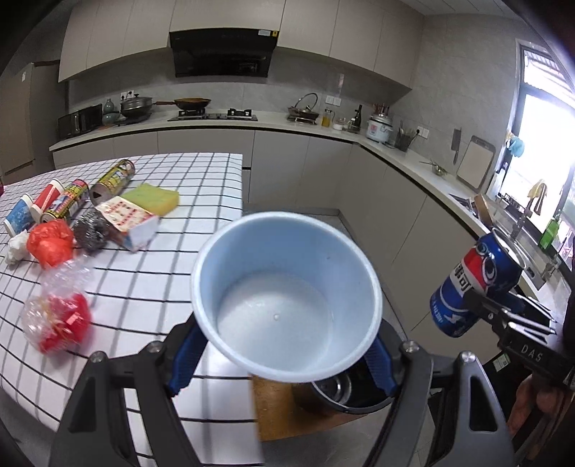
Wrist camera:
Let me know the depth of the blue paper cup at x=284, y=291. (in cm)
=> 13.1 cm
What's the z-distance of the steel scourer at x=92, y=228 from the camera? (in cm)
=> 20.7 cm
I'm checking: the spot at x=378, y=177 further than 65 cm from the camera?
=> yes
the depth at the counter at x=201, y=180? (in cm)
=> 42.6 cm
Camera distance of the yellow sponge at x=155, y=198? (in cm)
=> 30.8 cm
